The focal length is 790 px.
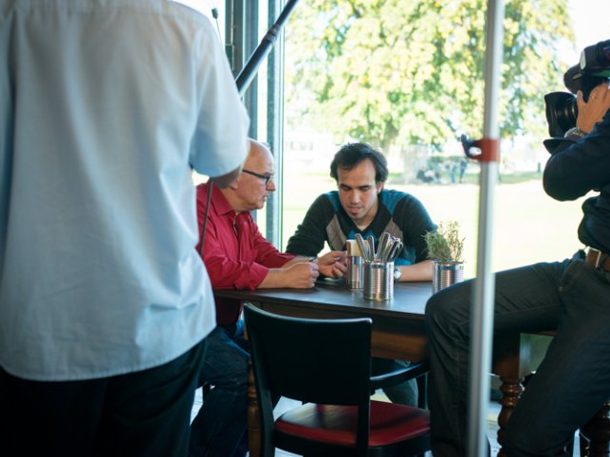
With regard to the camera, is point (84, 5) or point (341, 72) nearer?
point (84, 5)

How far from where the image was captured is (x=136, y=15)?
4.11 feet

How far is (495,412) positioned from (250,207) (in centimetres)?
160

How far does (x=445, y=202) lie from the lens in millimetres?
3719

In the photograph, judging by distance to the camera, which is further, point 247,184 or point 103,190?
point 247,184

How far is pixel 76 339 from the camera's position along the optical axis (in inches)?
49.3

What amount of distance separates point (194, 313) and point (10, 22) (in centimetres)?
55

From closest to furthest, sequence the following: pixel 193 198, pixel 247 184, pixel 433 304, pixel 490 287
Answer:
pixel 490 287, pixel 193 198, pixel 433 304, pixel 247 184

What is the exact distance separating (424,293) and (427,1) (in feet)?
5.67

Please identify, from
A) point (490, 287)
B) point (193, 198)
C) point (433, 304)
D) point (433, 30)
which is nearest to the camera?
point (490, 287)

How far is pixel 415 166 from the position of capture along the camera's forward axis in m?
3.78

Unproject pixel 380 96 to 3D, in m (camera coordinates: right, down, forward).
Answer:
(0.37, -0.65, 3.85)

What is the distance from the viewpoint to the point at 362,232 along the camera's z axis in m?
3.06

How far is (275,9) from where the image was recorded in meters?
4.04

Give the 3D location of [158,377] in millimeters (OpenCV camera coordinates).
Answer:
(-245, 250, 1334)

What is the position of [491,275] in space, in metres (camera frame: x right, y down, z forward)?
(0.26, 0.06, 1.08)

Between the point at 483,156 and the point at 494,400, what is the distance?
2836 mm

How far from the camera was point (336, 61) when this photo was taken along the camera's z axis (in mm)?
3916

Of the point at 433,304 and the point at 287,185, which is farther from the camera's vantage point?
the point at 287,185

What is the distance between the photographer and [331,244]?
10.3ft

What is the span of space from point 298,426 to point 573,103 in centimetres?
111

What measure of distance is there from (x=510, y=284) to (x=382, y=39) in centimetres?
207

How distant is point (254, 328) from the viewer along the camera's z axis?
6.63ft
